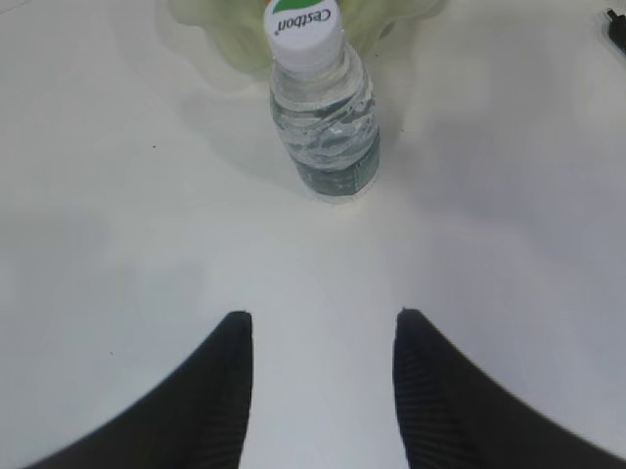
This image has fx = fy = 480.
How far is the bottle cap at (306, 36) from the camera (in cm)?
20.2
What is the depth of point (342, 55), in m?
0.21
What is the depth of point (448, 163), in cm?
35.3
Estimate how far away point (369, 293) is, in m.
0.34
